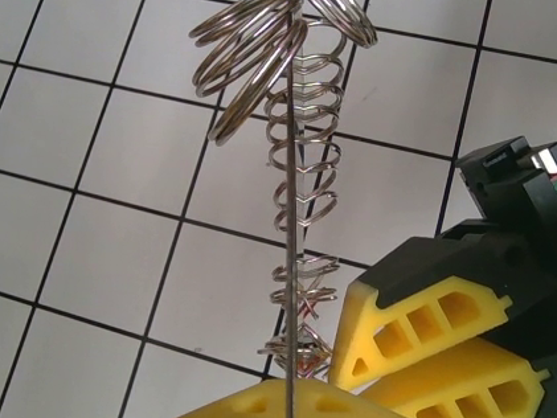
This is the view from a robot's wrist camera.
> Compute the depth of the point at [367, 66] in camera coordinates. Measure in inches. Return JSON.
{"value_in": 17.3}
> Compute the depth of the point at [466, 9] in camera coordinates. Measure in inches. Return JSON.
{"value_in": 17.3}
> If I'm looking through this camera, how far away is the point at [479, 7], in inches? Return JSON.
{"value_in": 17.2}
